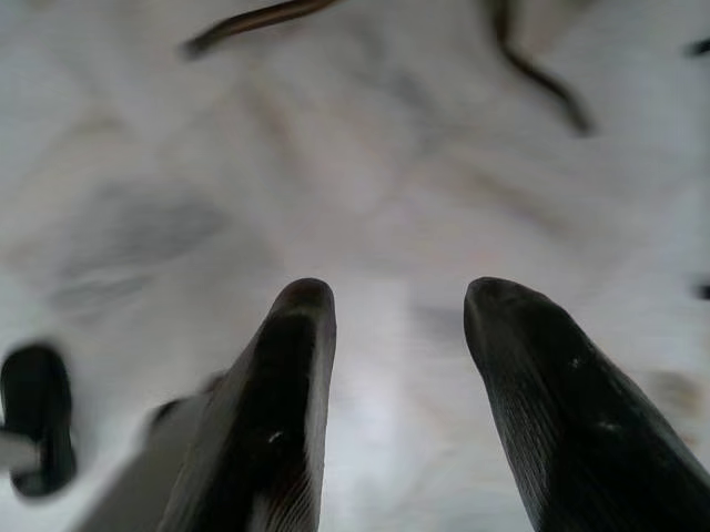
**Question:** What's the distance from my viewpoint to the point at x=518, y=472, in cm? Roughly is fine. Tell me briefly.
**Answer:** Relative to the camera, the point at x=518, y=472 sits at a depth of 7 centimeters.

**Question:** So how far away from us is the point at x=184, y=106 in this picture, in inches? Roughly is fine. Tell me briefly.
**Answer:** Measured from the camera, the point at x=184, y=106 is 27 inches away.

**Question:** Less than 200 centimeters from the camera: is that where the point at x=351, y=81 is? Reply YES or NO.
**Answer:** YES

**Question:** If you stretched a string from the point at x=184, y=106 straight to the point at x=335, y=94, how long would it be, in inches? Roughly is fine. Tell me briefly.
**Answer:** distance from the point at x=184, y=106 to the point at x=335, y=94 is roughly 9 inches

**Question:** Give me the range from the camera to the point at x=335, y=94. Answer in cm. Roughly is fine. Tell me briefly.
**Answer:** The depth of the point at x=335, y=94 is 71 centimeters.

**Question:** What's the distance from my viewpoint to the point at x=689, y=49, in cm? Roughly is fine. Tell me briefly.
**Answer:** The point at x=689, y=49 is at a depth of 78 centimeters.

